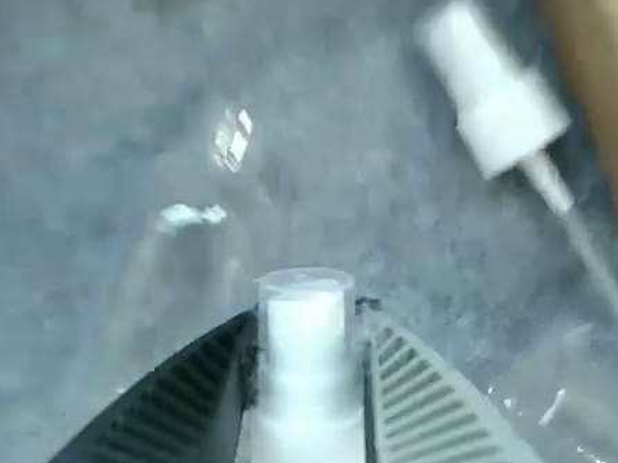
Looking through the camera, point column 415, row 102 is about 16.8 cm away.
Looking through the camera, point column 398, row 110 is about 16.8 cm away.
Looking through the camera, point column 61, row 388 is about 18.6 cm away.
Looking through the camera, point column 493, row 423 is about 9.6 cm away.
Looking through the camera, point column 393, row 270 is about 17.6 cm away.
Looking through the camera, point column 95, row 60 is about 17.0 cm away.
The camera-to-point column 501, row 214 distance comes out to 17.2 cm.
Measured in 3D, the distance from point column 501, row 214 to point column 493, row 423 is 8.7 cm.
